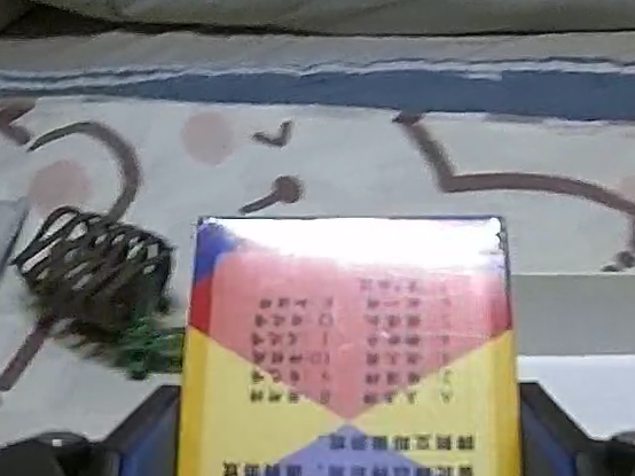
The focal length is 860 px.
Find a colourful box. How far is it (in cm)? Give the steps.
Pixel: (346, 428)
Edge pixels: (182, 432), (516, 432)
Size in pixels = 516 - 182 = 334 px
Actual size ~ 5.1 cm
Distance from the camera = focal length * actual size / size in pixels = 860 * 5.1 / 334 = 13.1 cm
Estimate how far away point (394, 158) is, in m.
0.516
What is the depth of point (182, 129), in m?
0.542
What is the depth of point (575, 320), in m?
0.395
